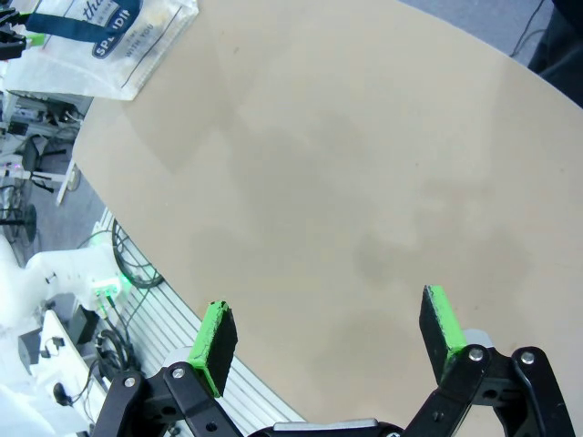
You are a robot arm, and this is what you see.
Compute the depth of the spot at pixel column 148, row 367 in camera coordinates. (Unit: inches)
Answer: Around 30.6in.
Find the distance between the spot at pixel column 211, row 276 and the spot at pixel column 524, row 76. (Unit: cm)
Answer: It's about 55.3cm.
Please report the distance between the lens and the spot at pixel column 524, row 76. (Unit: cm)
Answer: It's 32.7cm away.
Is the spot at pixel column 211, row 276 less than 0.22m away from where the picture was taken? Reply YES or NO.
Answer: NO
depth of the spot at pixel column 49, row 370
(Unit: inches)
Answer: Approximately 33.4in.
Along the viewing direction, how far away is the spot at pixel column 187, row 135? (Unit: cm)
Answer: Roughly 54.1cm.
